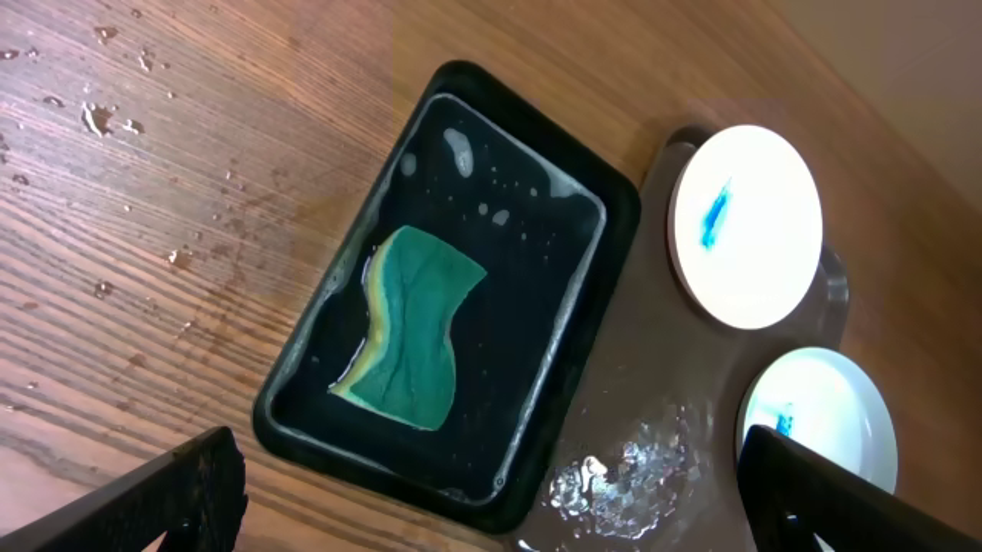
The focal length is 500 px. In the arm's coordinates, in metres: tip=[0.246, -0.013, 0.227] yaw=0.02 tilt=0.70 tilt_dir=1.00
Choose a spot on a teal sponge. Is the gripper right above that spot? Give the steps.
Teal sponge: at (410, 325)
Going straight down, the gripper lands at: (328, 366)
Offset right in the picture ≈ 0.050 m
Offset up in the picture ≈ 0.026 m
Picture right, in the arm's axes = (cos(yaw), sin(yaw)) = (cos(0.02), sin(0.02)) = (1.000, 0.020)
Picture up, in the arm's axes = (-sin(yaw), cos(yaw)) = (-0.020, 1.000)
Move = offset right * picture right + offset up * picture up = 0.050 * (1.000, 0.020) + 0.026 * (-0.020, 1.000) = (0.049, 0.027) m
Goal = tip + move = (0.246, -0.013) + (0.049, 0.027) = (0.295, 0.014) m
Distance to move = sqrt(0.049^2 + 0.027^2) = 0.056 m
Lined up (within 0.02 m)? 0.056 >= 0.02, so no
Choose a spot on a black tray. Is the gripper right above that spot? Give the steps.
Black tray: at (603, 276)
Going straight down, the gripper lands at: (328, 366)
Offset right in the picture ≈ 0.206 m
Offset up in the picture ≈ 0.067 m
Picture right, in the arm's axes = (cos(yaw), sin(yaw)) = (cos(0.02), sin(0.02)) = (1.000, 0.020)
Picture up, in the arm's axes = (-sin(yaw), cos(yaw)) = (-0.020, 1.000)
Move = offset right * picture right + offset up * picture up = 0.206 * (1.000, 0.020) + 0.067 * (-0.020, 1.000) = (0.205, 0.071) m
Goal = tip + move = (0.246, -0.013) + (0.205, 0.071) = (0.451, 0.058) m
Distance to move = sqrt(0.205^2 + 0.071^2) = 0.217 m
Lined up (within 0.02 m)? 0.217 >= 0.02, so no
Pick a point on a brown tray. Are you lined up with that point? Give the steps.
Brown tray: at (645, 459)
Going straight down, the gripper lands at: (328, 366)
Offset right in the picture ≈ 0.255 m
Offset up in the picture ≈ -0.082 m
Picture right, in the arm's axes = (cos(yaw), sin(yaw)) = (cos(0.02), sin(0.02)) = (1.000, 0.020)
Picture up, in the arm's axes = (-sin(yaw), cos(yaw)) = (-0.020, 1.000)
Move = offset right * picture right + offset up * picture up = 0.255 * (1.000, 0.020) + (-0.082) * (-0.020, 1.000) = (0.257, -0.077) m
Goal = tip + move = (0.246, -0.013) + (0.257, -0.077) = (0.503, -0.090) m
Distance to move = sqrt(0.257^2 + (-0.077)^2) = 0.268 m
Lined up (within 0.02 m)? 0.268 >= 0.02, so no
